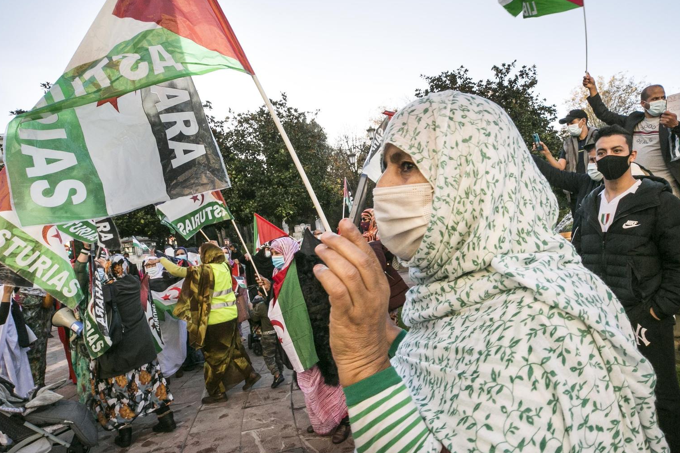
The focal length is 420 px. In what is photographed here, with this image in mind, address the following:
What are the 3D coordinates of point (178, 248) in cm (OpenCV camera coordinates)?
(-423, 59, 1143)

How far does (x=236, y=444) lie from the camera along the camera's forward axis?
169 inches

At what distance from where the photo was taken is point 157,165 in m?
2.50

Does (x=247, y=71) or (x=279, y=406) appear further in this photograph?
(x=279, y=406)

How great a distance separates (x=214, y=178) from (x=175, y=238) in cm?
1984

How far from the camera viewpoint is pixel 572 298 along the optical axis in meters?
0.98

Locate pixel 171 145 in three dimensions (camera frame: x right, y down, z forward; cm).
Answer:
(-98, -47, 257)

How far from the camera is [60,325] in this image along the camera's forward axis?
5201 mm

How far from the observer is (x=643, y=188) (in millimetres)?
2527

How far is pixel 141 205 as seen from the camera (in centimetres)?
240

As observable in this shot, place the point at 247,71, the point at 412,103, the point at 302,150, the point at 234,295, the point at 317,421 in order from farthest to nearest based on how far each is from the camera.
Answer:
the point at 302,150 → the point at 234,295 → the point at 317,421 → the point at 247,71 → the point at 412,103

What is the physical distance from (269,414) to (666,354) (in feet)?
13.5

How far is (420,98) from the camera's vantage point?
1.27 metres

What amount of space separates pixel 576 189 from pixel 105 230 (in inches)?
253

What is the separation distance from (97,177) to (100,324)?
2.94 metres

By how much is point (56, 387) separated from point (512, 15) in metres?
6.55

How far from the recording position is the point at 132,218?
2368 centimetres

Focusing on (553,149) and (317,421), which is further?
(553,149)

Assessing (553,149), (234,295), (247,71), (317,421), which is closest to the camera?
(247,71)

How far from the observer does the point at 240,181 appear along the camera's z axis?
21.8 metres

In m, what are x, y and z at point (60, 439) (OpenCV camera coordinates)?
(-2.86, 2.20, 4.48)

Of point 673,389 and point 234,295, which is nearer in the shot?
point 673,389

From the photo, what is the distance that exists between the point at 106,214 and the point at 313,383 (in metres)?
2.39
